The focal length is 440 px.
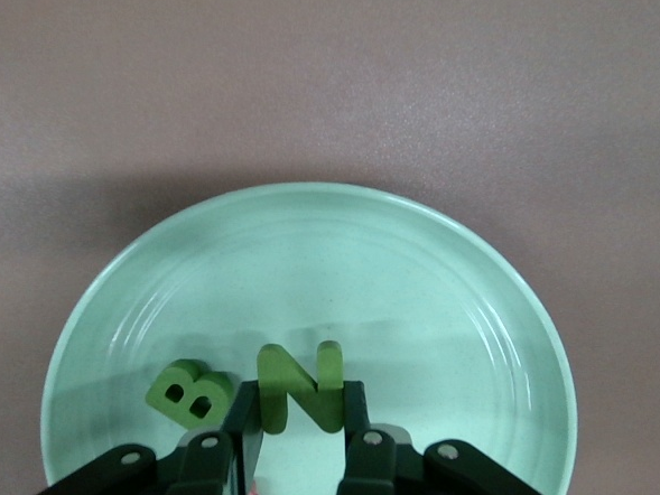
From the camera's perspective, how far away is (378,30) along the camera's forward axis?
16.0 centimetres

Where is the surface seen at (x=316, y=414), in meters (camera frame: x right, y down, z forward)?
(-0.005, 0.057, 0.146)

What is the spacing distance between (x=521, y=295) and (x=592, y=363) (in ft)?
0.206

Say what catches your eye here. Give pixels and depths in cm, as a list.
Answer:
- mint plate (305, 255): 16.8 cm

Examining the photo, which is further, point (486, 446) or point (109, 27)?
point (486, 446)

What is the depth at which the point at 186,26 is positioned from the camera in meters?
0.158

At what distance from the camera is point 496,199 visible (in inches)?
6.72

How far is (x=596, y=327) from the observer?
18.0cm

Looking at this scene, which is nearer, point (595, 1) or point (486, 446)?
point (595, 1)

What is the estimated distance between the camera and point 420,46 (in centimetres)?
16.1

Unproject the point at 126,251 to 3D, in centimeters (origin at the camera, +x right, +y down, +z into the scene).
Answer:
(-6.9, 0.1, 14.5)

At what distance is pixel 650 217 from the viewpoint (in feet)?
0.568

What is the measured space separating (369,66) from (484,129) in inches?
1.98

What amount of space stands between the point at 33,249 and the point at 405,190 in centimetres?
14.9

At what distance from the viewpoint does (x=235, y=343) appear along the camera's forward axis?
0.572 ft

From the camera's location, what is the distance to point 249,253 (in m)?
0.166

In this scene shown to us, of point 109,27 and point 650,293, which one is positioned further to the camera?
point 650,293

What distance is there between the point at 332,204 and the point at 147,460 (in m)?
0.095
